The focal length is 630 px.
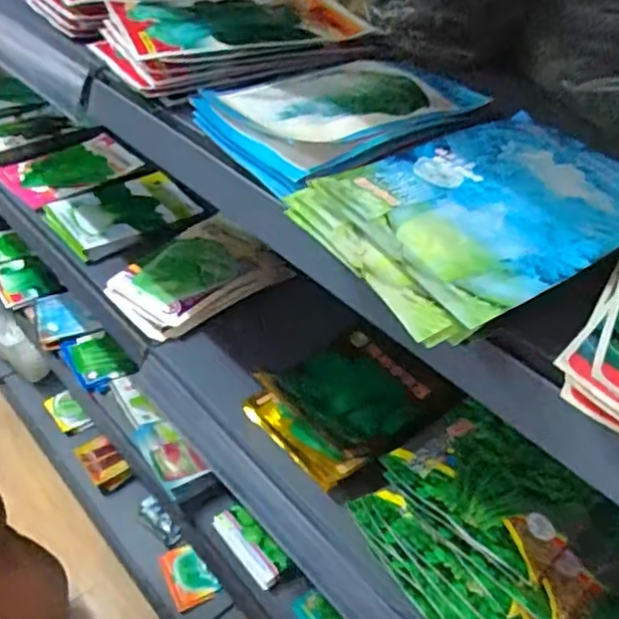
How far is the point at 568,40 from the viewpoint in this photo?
448 millimetres

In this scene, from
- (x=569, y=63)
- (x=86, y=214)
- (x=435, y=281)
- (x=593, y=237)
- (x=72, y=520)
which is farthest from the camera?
(x=72, y=520)

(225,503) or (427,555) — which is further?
(225,503)

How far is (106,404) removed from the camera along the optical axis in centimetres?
108.7

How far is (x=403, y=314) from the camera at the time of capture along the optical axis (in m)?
0.27

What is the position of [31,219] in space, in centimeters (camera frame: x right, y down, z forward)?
(-40.5, -13.1, 92.2)

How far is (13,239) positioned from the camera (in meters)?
1.37

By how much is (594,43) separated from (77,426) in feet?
4.65

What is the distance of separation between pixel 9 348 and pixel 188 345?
111.3 centimetres

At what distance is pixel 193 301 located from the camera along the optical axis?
0.74m

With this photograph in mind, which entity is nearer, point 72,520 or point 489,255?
point 489,255

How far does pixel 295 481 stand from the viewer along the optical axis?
59.3 cm

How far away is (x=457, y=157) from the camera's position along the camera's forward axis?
0.35m

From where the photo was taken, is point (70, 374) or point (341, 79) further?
point (70, 374)

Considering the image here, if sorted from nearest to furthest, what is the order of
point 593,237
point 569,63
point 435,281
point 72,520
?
point 435,281 < point 593,237 < point 569,63 < point 72,520

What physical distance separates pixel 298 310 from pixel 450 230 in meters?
0.45

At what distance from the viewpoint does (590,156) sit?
0.37 meters

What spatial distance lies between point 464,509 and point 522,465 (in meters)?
0.08

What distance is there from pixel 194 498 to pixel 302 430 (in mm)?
419

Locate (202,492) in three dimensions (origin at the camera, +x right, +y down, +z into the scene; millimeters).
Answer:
(-160, 276, 948)

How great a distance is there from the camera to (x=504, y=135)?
37.0 centimetres

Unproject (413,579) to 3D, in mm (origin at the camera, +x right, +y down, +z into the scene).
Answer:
(77, 200, 464)

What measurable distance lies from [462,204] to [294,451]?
350 millimetres
